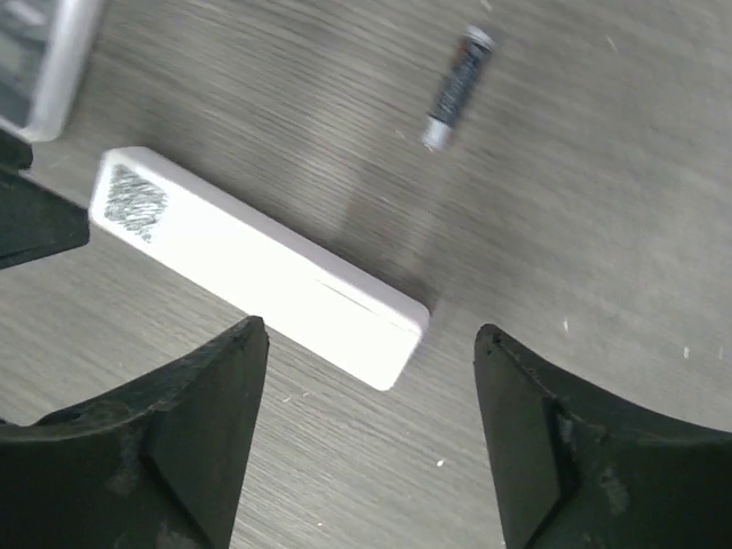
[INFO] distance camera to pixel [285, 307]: 7.9 inches
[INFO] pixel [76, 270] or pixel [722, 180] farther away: Pixel [76, 270]
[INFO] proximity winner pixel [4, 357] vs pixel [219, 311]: Pixel [219, 311]
